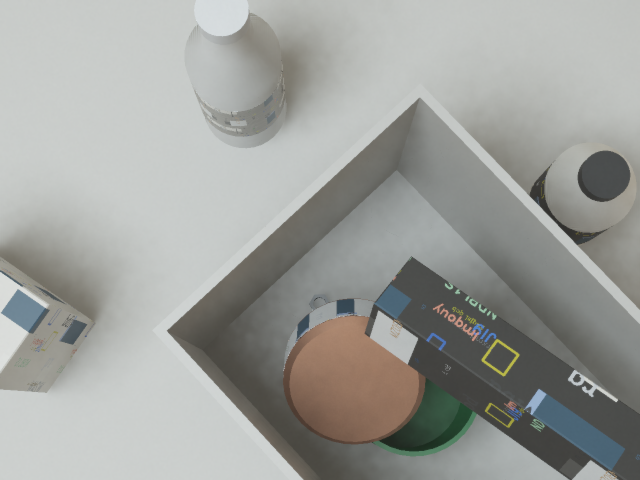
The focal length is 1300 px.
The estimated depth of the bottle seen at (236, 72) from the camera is seventy-seven centimetres.
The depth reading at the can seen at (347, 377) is seventy-seven centimetres.
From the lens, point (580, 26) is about ninety-five centimetres away.
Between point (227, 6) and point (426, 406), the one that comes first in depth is point (227, 6).
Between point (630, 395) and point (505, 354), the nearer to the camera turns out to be point (505, 354).
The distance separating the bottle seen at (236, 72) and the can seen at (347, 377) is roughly nineteen centimetres.
